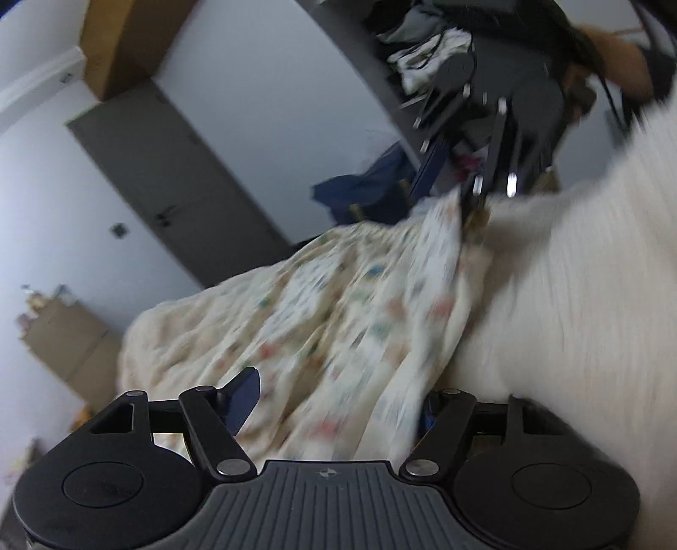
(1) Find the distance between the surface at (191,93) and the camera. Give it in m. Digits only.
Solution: 1.921
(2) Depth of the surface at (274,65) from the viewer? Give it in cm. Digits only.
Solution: 155.2
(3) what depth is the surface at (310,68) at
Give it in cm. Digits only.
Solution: 149.0
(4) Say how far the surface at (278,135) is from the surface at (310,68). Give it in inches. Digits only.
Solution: 22.6
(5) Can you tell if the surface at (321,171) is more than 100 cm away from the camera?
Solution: Yes.
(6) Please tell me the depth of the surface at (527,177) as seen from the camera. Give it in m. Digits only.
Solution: 0.173
